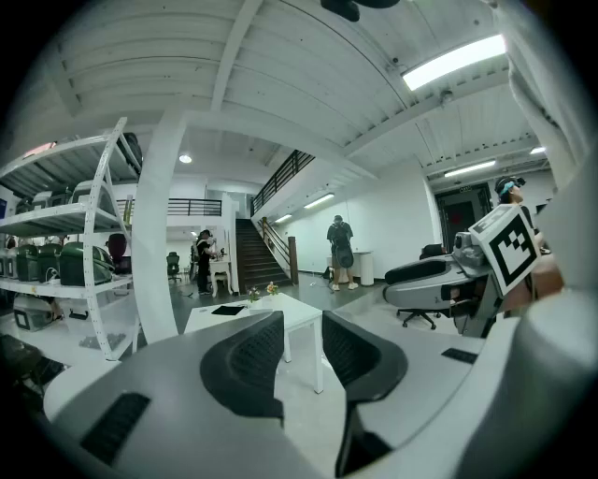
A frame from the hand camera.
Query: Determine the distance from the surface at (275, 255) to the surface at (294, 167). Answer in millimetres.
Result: 2735 millimetres
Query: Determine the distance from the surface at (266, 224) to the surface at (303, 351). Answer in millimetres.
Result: 4418 millimetres
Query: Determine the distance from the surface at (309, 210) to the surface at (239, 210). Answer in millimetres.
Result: 3694 millimetres
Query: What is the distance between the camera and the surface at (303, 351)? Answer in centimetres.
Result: 135 centimetres
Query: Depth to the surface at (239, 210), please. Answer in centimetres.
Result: 640 centimetres
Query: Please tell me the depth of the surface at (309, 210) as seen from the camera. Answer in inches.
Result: 184 inches
